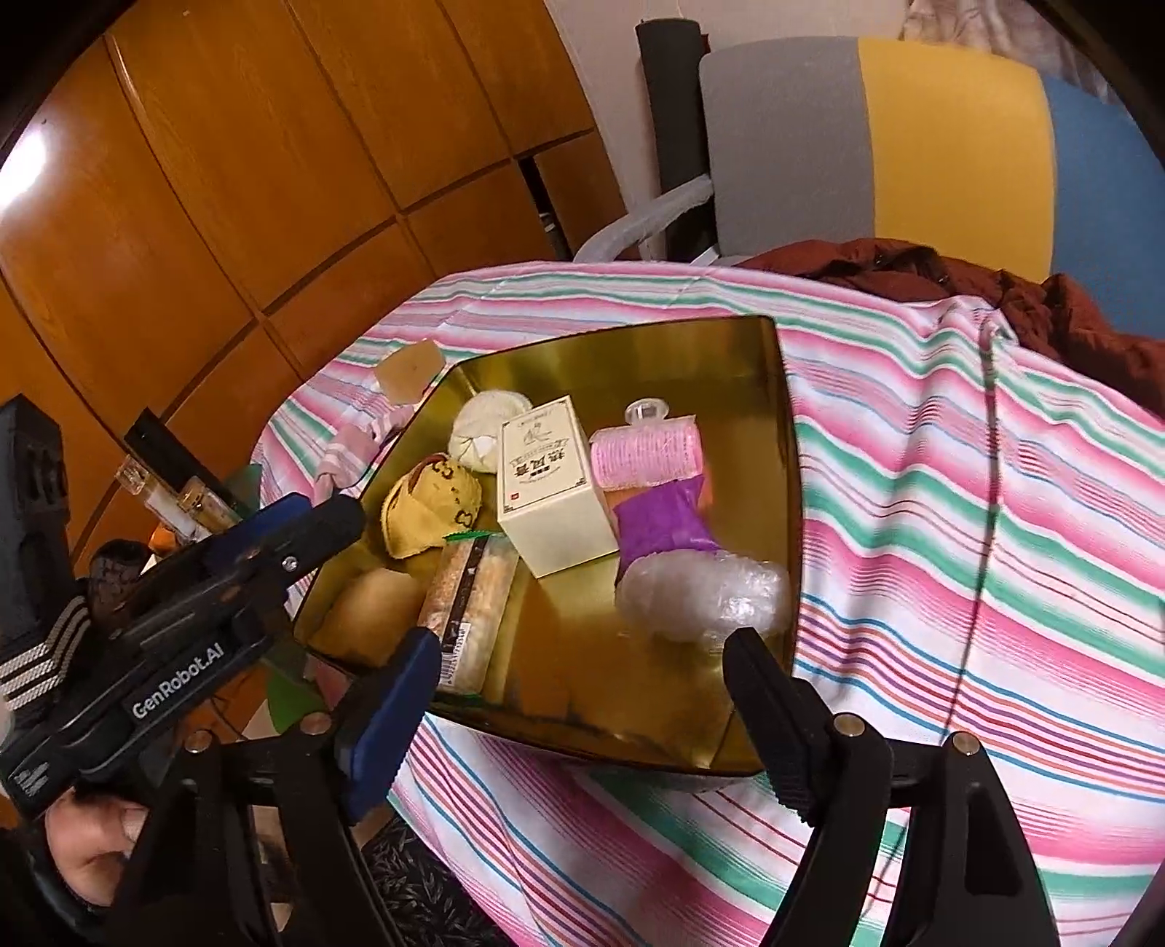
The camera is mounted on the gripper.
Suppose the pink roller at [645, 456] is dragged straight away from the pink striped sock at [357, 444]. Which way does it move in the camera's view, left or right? right
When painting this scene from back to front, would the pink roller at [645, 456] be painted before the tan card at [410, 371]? no
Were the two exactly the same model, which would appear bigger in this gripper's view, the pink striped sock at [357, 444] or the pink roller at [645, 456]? the pink roller
